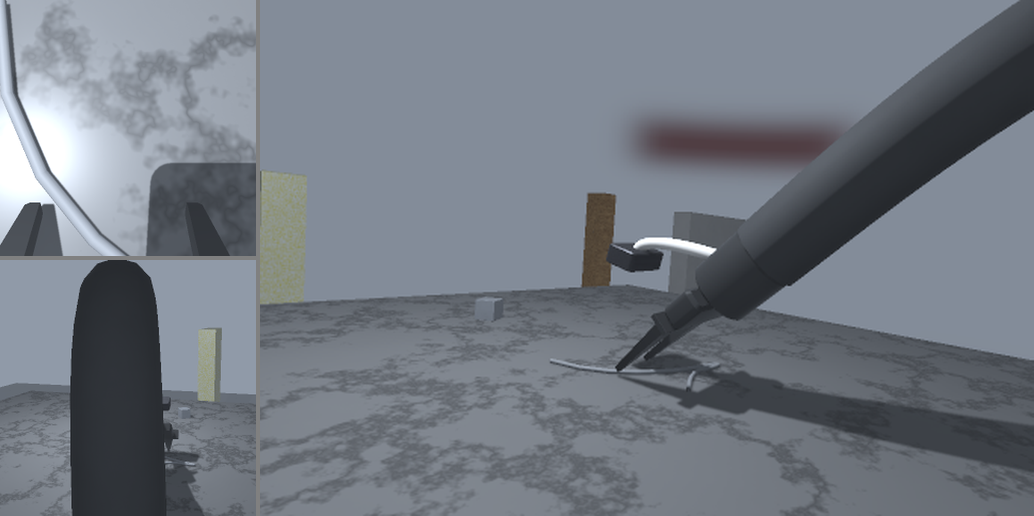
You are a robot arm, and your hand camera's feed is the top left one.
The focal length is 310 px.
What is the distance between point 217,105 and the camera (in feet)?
0.436

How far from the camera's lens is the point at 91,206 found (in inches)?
4.87

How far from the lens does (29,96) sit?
130 mm

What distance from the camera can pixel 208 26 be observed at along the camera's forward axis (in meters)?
0.139

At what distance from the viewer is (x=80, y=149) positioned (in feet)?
0.417

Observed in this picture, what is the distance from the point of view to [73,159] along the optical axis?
12.6cm

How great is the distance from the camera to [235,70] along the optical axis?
136 mm

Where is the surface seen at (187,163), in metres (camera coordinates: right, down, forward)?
(0.025, 0.014, 0.128)

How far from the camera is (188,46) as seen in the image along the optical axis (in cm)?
13.7

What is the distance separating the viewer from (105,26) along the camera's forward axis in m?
0.137
